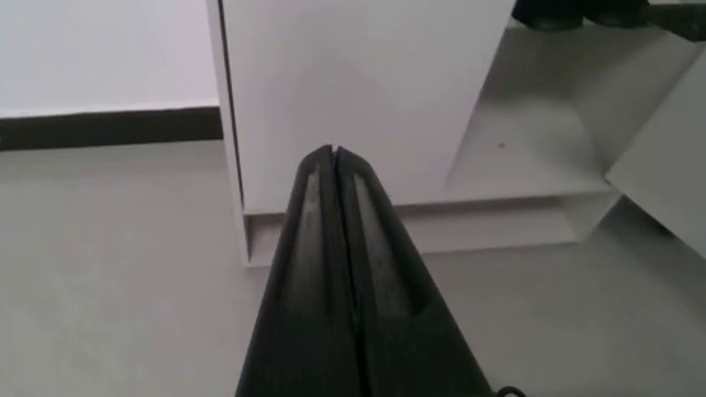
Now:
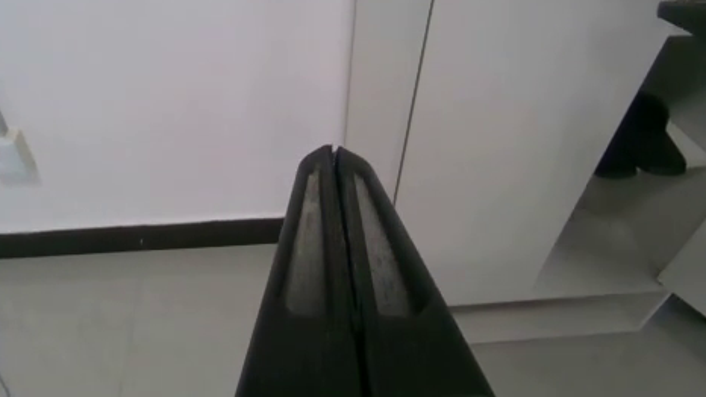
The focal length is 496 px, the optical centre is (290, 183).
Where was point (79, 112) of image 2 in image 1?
out of view
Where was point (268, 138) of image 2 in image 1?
out of view
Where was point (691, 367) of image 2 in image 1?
[643, 285]
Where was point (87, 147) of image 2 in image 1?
out of view
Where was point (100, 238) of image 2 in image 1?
out of view
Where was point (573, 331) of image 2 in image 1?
[506, 243]
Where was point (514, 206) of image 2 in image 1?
[392, 57]
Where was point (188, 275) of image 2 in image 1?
[47, 178]
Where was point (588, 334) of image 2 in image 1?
[525, 247]
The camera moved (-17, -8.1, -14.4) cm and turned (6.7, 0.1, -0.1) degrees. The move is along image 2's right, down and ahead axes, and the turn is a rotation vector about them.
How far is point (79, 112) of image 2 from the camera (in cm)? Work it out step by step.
In image 1: out of view, so can't triangulate
Estimated depth ≈ 68.6 cm
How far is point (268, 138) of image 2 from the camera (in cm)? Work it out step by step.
In image 1: out of view, so can't triangulate
Estimated depth ≈ 74.3 cm
